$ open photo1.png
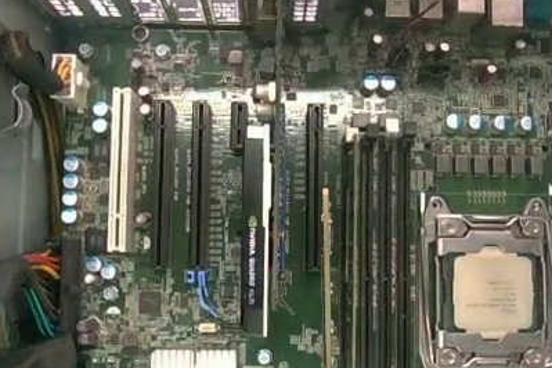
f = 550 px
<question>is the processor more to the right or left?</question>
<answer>right</answer>
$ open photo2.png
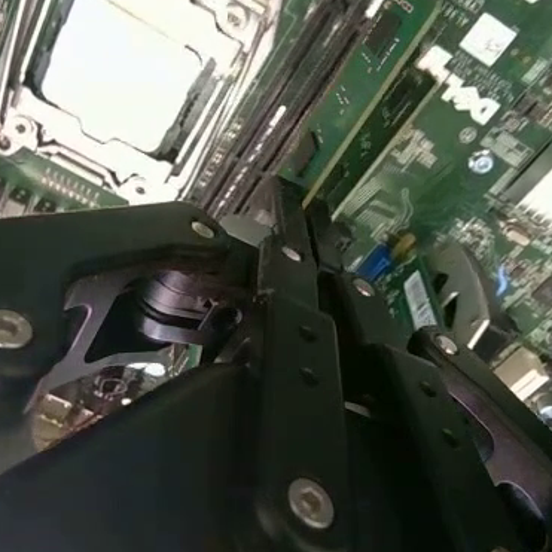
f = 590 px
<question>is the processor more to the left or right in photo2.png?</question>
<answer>left</answer>
